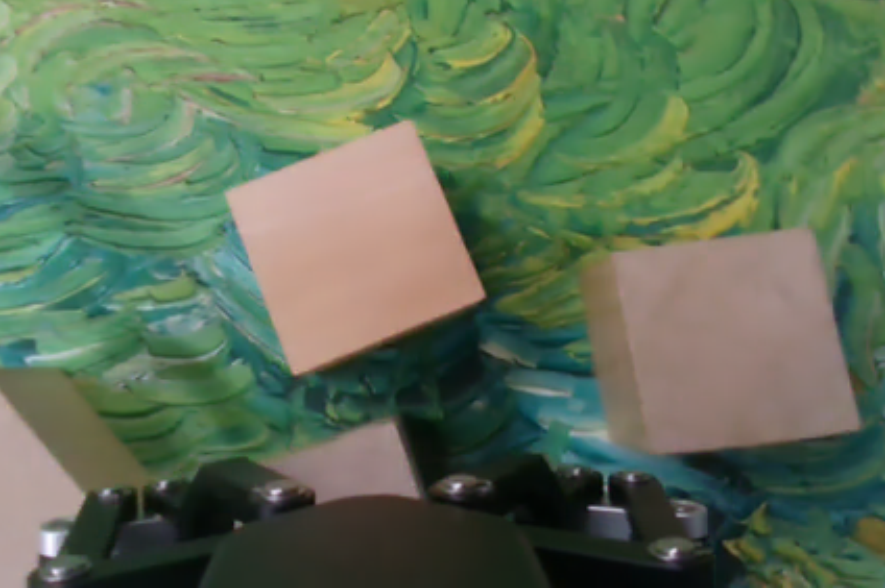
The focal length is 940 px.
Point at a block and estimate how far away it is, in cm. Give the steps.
Pixel: (723, 376)
Endpoints: (595, 364), (834, 326)
Span in pixels = √((834 − 595)² + (364 − 326)²) = 242 px
Physical span ≈ 7.2 cm
Depth = focal length × physical span ÷ span in pixels = 940 × 7.2 ÷ 242 = 28.0 cm
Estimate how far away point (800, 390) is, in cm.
26.0
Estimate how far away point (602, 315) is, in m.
0.29
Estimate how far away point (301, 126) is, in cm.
33.8
